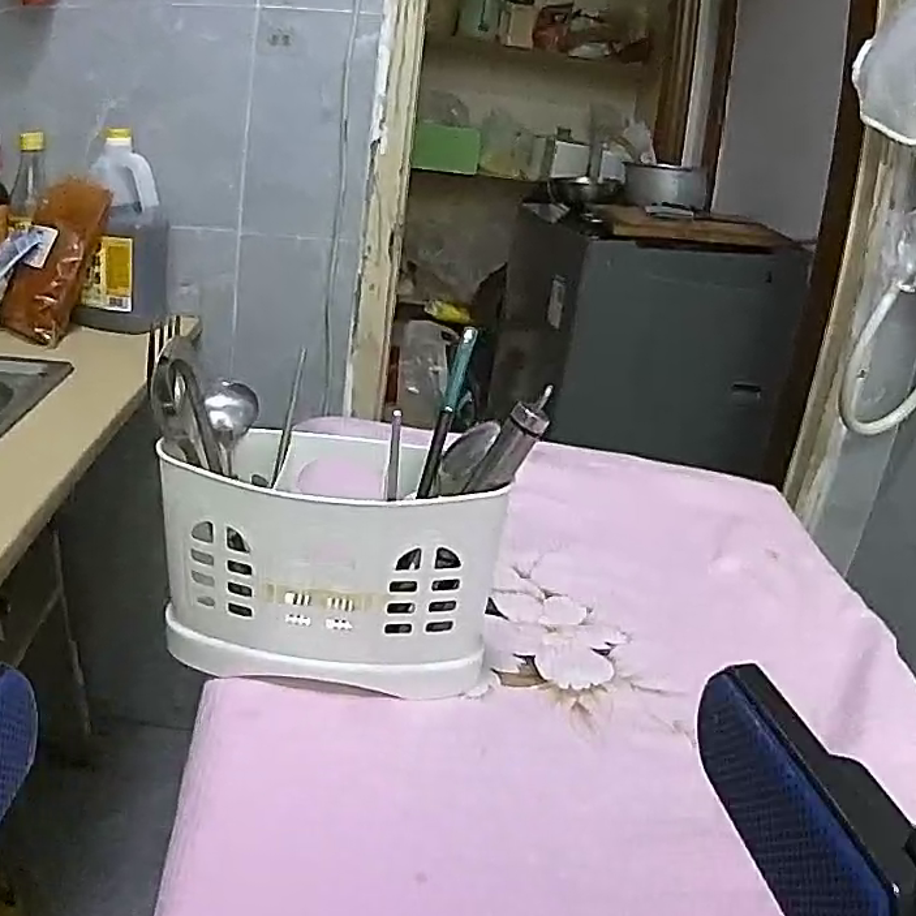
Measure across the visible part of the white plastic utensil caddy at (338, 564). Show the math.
Physical size: about 17.4 cm
Edges: (167, 543), (490, 583)
Apparent size = sqrt((490 - 167)^2 + (583 - 543)^2) = 325 px
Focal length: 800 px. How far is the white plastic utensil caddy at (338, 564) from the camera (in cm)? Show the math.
Depth = focal length * physical size / apparent size = 800 * 17.4 / 325 = 42.8 cm
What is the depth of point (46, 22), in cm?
88.5
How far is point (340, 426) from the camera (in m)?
0.74
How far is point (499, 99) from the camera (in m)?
2.14
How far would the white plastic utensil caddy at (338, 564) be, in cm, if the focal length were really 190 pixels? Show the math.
Depth = focal length * physical size / apparent size = 190 * 17.4 / 325 = 10.2 cm
